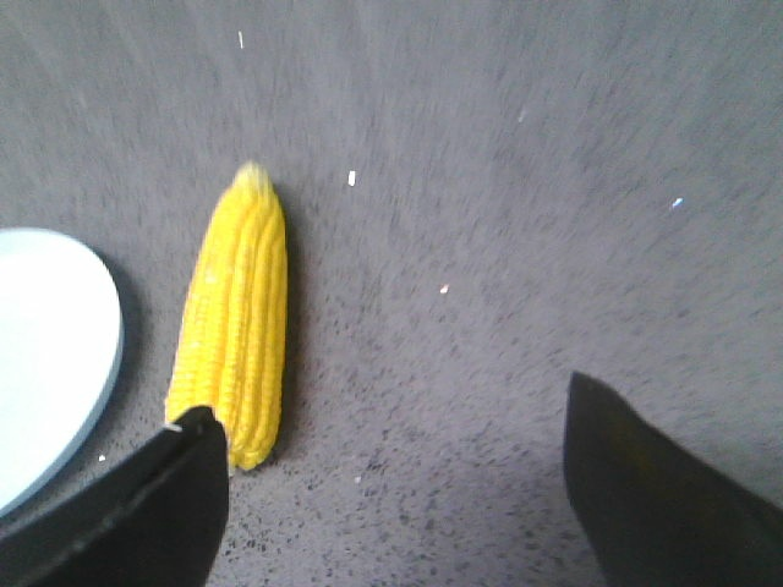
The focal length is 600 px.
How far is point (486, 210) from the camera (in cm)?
35.5
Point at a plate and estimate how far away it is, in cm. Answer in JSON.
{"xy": [61, 317], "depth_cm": 35.3}
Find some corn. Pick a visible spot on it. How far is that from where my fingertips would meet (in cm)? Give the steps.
Where the fingertips would meet: pixel (403, 444), depth ≈ 11.7 cm
Corn: pixel (233, 335), depth ≈ 27.9 cm
Forward = object depth - fingertip depth = 27.9 - 11.7 = 16.2 cm
Right of the fingertips ≈ -7.4 cm
Down from the fingertips ≈ -0.6 cm
Straight-line distance = √(forward² + right² + down²) = √(16.2² + (-7.4)² + (-0.6)²) = 17.8 cm
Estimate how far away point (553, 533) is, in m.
0.26
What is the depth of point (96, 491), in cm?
8.3
